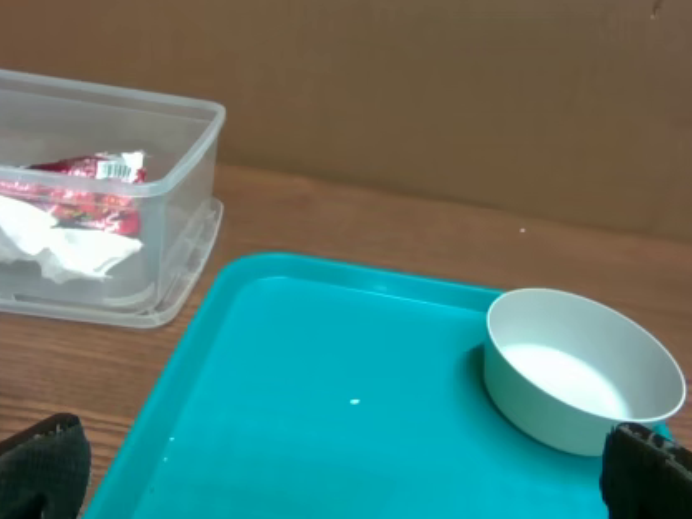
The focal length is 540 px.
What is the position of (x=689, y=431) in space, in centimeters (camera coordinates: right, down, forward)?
(22.7, 11.4, 35.2)

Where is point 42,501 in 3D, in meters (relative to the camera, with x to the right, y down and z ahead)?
(-0.046, 0.037, 0.082)

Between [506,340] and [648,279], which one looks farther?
[648,279]

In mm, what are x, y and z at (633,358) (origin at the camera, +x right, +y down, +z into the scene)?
(190, 66, 355)

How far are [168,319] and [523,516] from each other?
248mm

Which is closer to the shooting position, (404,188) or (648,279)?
(648,279)

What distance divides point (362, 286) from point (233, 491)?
0.20 meters

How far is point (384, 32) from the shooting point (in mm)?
526

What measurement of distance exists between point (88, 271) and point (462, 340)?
0.26 m

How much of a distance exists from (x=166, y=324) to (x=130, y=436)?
0.359 feet

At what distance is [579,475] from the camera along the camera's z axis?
0.31 m

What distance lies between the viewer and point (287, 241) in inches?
19.09

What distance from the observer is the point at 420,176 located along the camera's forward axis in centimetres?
60.0

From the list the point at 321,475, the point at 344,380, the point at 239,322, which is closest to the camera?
the point at 321,475

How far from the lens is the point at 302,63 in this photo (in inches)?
21.61

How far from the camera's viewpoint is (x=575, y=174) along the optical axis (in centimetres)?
58.4

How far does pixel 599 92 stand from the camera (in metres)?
0.54

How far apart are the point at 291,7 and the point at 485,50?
7.68 inches

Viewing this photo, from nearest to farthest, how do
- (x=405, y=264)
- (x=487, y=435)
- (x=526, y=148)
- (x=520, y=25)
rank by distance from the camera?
1. (x=487, y=435)
2. (x=405, y=264)
3. (x=520, y=25)
4. (x=526, y=148)

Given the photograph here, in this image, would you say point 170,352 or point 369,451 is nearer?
point 369,451

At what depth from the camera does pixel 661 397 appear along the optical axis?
1.042ft

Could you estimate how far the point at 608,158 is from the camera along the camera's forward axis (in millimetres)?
573

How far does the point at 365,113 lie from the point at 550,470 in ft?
1.29
